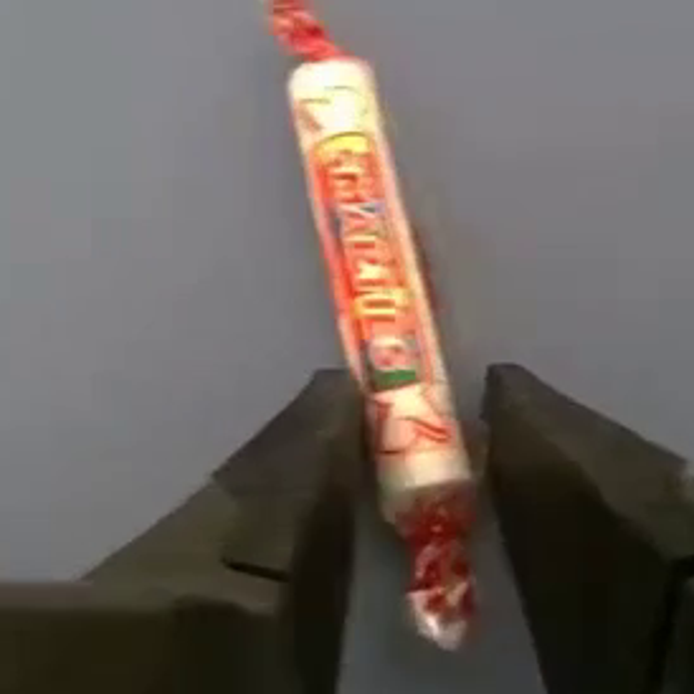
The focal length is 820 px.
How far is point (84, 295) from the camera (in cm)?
11.5
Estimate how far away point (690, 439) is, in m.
0.104
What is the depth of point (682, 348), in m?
0.109
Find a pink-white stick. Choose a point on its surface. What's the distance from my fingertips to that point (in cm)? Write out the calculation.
Where the fingertips would meet: at (416, 419), depth ≈ 11.0 cm
Pink-white stick: at (360, 269), depth ≈ 10.5 cm
Forward = object depth - fingertip depth = 10.5 - 11.0 = -0.5 cm
Right of the fingertips ≈ -0.8 cm
Down from the fingertips ≈ -2.0 cm
Total distance = √(forward² + right² + down²) = √((-0.5)² + (-0.8)² + (-2.0)²) = 2.2 cm
